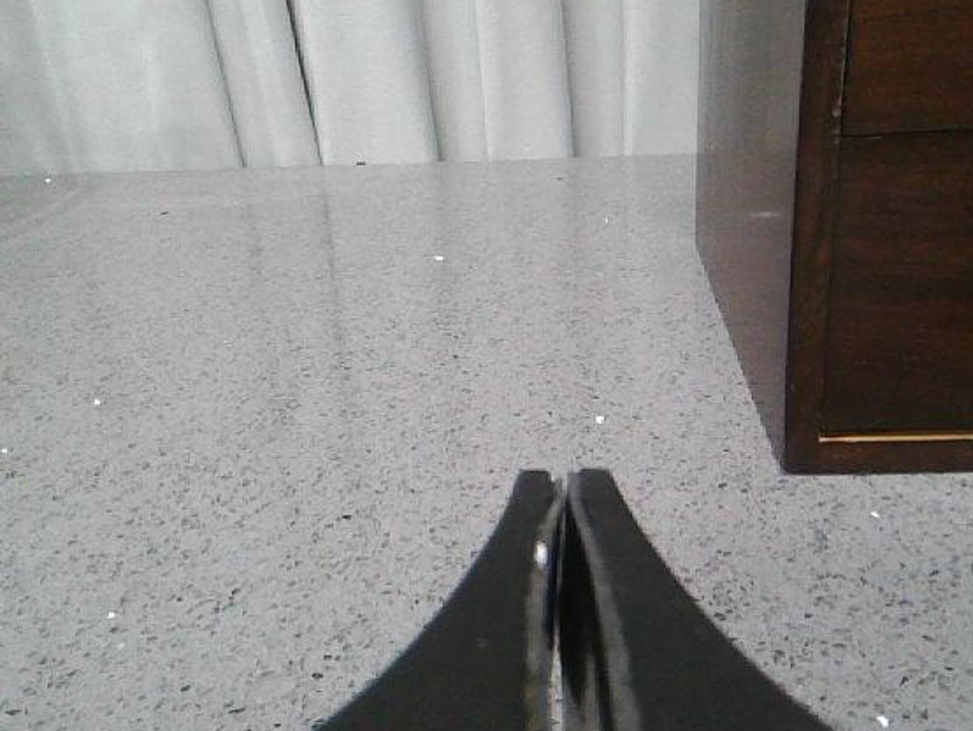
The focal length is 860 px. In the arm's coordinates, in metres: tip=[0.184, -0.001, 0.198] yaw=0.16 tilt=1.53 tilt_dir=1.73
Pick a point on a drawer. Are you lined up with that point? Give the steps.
Drawer: pixel (966, 39)
Spot straight below the gripper: below the image
Offset right in the image ≈ 0.117 m
Offset up in the image ≈ 0.156 m
Image right, in the arm's axes = (cos(yaw), sin(yaw)) = (cos(0.16), sin(0.16)) = (0.987, 0.159)
Image up, in the arm's axes = (-sin(yaw), cos(yaw)) = (-0.159, 0.987)
Move = offset right × image right + offset up × image up = 0.117 × (0.987, 0.159) + 0.156 × (-0.159, 0.987) = (0.091, 0.173) m
New position = tip + move = (0.184, -0.001) + (0.091, 0.173) = (0.275, 0.172) m
Length of the move = √(0.091² + 0.173²) = 0.195 m
Lined up (within 0.02 m)? 0.195 ≥ 0.02, so no
